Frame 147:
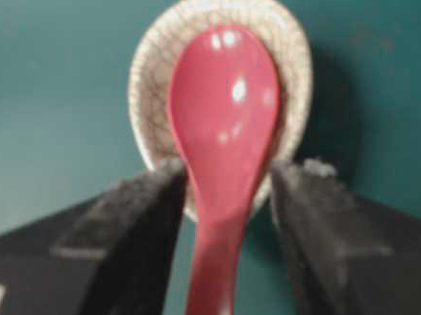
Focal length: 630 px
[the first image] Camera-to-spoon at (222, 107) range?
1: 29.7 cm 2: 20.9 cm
2: 20.9 cm
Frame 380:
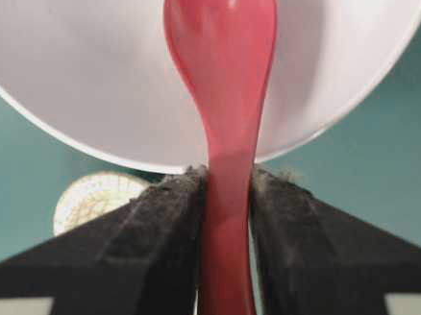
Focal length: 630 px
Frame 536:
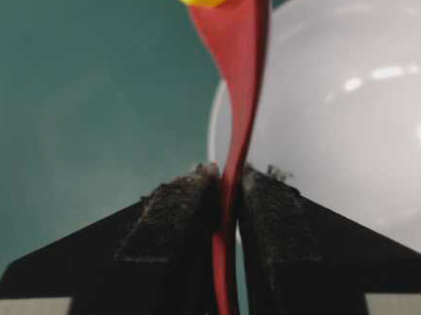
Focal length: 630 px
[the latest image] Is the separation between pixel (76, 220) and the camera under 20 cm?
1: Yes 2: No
2: No
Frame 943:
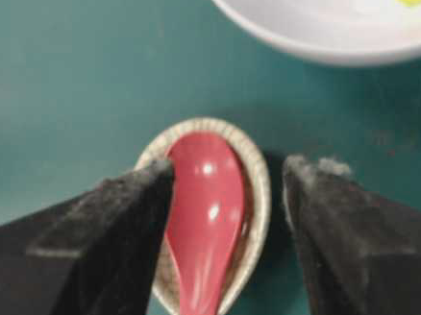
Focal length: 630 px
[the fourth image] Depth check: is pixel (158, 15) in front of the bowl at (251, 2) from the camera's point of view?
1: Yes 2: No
2: No
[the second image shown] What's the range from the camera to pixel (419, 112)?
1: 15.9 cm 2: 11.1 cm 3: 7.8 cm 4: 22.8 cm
4: 22.8 cm
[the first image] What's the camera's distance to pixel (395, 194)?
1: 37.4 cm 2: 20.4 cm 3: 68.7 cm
2: 20.4 cm
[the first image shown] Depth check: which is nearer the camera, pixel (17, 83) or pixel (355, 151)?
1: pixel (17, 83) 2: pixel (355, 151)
2: pixel (355, 151)
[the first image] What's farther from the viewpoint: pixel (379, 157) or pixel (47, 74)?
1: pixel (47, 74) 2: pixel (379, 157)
1: pixel (47, 74)
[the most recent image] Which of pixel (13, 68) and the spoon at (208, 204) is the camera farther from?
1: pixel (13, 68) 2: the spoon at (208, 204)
1: pixel (13, 68)
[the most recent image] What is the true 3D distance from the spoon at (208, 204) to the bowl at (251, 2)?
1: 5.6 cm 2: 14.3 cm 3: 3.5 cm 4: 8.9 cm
4: 8.9 cm
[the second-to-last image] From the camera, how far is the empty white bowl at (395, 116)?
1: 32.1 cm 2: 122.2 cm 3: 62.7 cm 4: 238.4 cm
1: 32.1 cm
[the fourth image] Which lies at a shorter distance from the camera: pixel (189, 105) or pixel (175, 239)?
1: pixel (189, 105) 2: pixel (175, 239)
2: pixel (175, 239)
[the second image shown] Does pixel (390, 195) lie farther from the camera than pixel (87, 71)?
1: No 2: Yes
2: Yes
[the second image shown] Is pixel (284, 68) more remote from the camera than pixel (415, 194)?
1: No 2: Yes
1: No
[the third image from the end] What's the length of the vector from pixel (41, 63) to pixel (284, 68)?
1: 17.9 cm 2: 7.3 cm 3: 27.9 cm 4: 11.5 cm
2: 7.3 cm
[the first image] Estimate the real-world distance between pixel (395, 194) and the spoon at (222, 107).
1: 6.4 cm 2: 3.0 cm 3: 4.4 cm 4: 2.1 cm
1: 6.4 cm
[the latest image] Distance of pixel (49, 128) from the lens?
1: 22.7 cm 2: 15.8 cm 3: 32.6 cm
3: 32.6 cm
